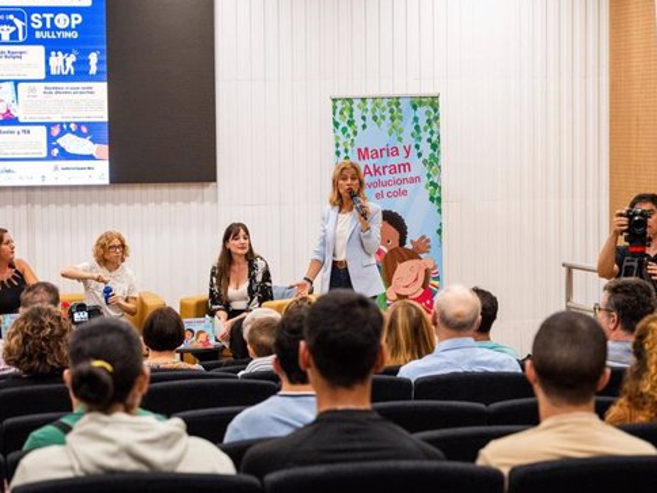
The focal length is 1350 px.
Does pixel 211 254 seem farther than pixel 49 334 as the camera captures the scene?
Yes

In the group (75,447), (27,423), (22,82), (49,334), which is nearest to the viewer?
(75,447)

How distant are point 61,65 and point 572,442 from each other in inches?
316

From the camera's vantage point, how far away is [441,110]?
11481 millimetres

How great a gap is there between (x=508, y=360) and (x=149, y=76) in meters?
5.77

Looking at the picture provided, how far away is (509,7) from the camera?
1156 centimetres

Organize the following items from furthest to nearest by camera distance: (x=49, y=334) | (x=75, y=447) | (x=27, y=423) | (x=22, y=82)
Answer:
(x=22, y=82)
(x=49, y=334)
(x=27, y=423)
(x=75, y=447)

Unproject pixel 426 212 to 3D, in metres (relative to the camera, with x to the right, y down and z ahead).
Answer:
(0.82, -0.28, 11.24)

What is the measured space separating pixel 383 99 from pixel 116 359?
7903 millimetres

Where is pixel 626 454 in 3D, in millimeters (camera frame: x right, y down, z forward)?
(730, 509, 3294)

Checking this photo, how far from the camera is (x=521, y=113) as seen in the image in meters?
11.6

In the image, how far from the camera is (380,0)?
11326 mm

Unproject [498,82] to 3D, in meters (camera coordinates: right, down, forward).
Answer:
(1.46, -1.41, 11.59)

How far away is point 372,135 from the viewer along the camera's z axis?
11108 mm

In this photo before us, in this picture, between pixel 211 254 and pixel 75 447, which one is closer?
pixel 75 447

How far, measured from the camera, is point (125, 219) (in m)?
10.9

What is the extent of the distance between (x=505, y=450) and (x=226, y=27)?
811cm

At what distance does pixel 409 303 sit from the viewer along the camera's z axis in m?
6.42

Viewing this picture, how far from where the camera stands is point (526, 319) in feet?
38.7

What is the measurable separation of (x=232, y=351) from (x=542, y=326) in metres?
5.12

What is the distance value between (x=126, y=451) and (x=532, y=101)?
899 centimetres

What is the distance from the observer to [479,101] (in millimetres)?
11555

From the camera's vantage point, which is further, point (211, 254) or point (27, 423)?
point (211, 254)
